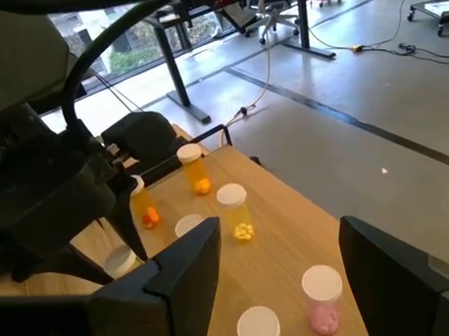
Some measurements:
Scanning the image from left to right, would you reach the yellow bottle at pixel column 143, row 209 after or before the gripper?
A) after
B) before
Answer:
B)
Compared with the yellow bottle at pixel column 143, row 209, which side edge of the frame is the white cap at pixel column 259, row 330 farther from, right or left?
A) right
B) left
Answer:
B)
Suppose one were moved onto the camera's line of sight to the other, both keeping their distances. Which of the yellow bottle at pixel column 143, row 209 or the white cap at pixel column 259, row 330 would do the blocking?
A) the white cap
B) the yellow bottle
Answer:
A)
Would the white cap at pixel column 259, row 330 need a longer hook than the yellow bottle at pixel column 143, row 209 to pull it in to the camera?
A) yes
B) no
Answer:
B)
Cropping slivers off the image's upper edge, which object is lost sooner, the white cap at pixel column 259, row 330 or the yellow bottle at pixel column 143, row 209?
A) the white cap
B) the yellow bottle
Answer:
B)
